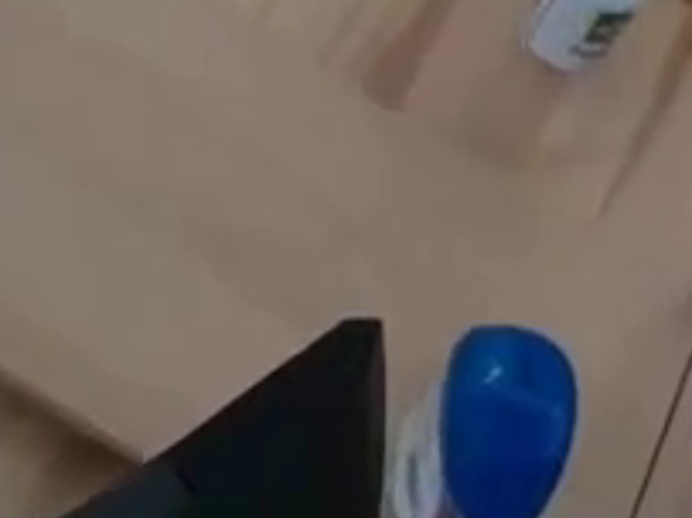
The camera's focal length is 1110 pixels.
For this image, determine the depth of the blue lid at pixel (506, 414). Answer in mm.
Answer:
338
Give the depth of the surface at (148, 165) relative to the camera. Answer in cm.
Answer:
46
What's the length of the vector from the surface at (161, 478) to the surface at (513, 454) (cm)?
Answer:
27
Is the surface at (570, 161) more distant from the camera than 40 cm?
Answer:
yes
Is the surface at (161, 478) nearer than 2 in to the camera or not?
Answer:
no
